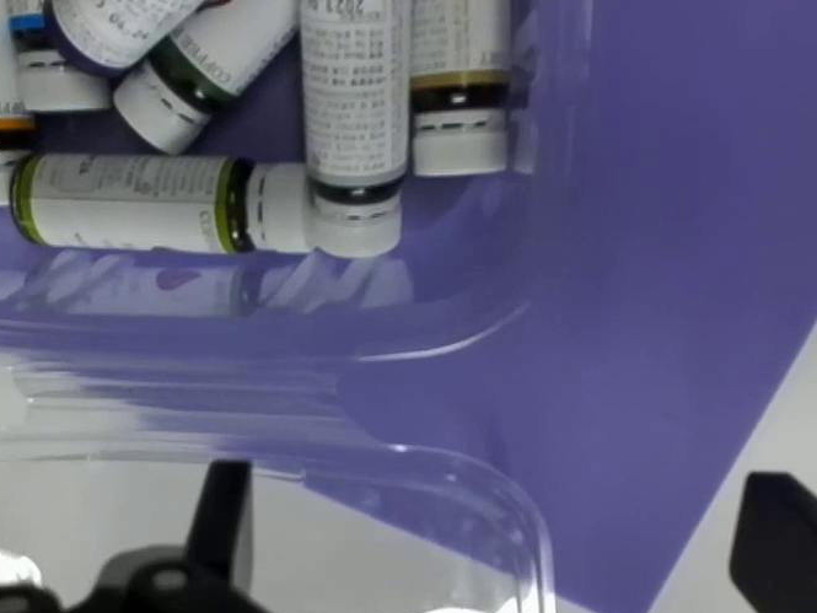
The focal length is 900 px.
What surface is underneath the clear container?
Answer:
It sits over a purple sheet or mat on a white surface.
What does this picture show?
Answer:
Several small dark bottles with white caps and printed labels lie in a clear plastic container, with black gripper parts visible at the bottom and right edges.
Looking at the green-banded bottle at x=128, y=202, how wide is it? Give it in metres. Just the number.
Answer:
0.023
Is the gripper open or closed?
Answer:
Open
